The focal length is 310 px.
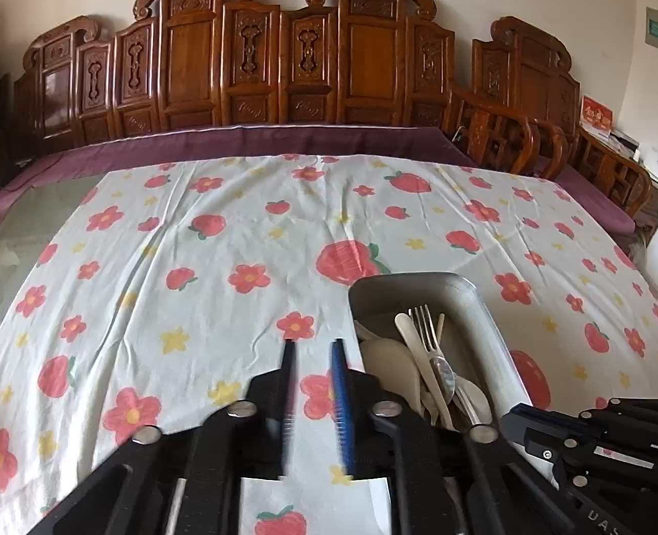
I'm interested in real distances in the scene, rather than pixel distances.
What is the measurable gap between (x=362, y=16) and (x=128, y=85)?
0.973 m

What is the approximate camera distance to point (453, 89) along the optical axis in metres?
1.034

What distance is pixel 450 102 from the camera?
106.9 cm

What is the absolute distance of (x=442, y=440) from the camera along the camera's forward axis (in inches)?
2.83

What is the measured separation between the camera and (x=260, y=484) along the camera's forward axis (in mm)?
178

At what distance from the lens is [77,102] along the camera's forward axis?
90.1 cm

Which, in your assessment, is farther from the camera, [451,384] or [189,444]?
[451,384]

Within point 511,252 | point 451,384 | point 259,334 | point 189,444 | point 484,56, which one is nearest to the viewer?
point 189,444

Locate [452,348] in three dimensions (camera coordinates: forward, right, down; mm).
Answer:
(276, 119, 77)

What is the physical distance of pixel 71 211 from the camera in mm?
412

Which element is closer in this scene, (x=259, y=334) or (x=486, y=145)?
(x=259, y=334)

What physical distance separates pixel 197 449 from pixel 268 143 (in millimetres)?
966

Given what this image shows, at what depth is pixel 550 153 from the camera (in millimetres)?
732

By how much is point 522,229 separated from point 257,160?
1.603ft

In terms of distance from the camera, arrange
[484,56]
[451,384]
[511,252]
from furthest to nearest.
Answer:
[484,56] > [511,252] > [451,384]

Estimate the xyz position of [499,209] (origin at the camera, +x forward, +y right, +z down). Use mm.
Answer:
(493, 306, -104)

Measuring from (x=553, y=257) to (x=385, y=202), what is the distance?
0.290 metres

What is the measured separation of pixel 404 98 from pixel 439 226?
90.5 centimetres

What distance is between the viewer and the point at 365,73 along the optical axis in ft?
3.384

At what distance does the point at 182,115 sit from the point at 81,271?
0.977 m

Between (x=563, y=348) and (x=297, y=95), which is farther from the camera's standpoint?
(x=297, y=95)

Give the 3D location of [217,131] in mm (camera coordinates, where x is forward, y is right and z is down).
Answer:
(997, -395, -491)

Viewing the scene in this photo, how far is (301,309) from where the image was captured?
0.302 m
